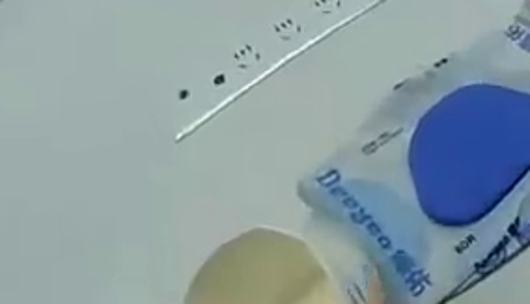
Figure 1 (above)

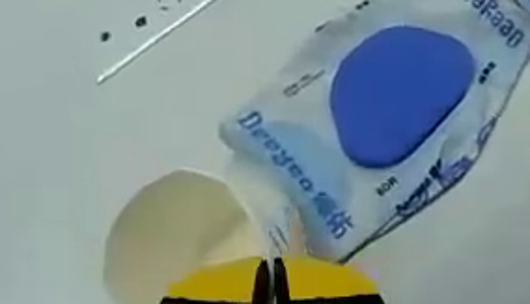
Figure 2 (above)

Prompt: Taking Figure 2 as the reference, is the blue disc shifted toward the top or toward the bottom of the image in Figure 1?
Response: Toward the bottom

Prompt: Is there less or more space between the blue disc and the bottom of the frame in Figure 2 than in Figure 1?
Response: More

